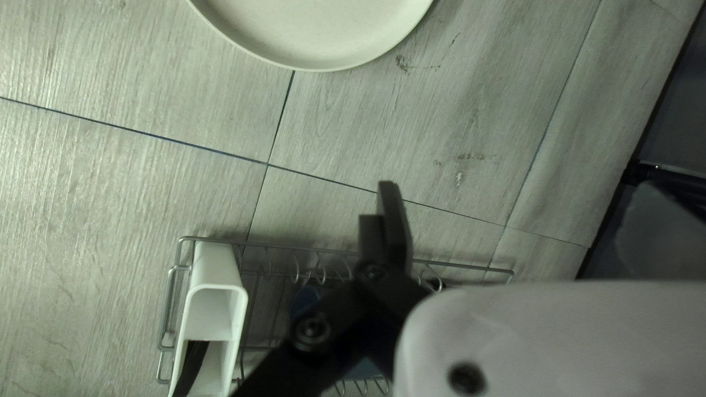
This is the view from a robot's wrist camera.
1. What's the length of the vector from pixel <479, 260> to pixel <251, 175>, in millimetres? Tell me briefly.
The estimated distance from pixel <251, 175> to pixel <479, 260> is 300 mm.
2. What's the length of the vector from pixel <177, 268> to pixel <105, 322>, in millimetres? Tell me briefly.
The estimated distance from pixel <105, 322> to pixel <177, 268> is 85 mm.
3. What's the length of the vector from pixel <174, 114> to pixel <669, 151>, in millimetres? Tell me briefly.
The estimated distance from pixel <669, 151> to pixel <174, 114> is 600 mm.
4. Which of these two is further from the camera: pixel <179, 211>, pixel <669, 151>? Use a full sentence.
Given pixel <179, 211> and pixel <669, 151>, the farther one from the lens is pixel <669, 151>.
5. Depth estimate for pixel <105, 322>, please. In millimetres, please. Tell me briefly.
The photo places pixel <105, 322> at a depth of 377 mm.
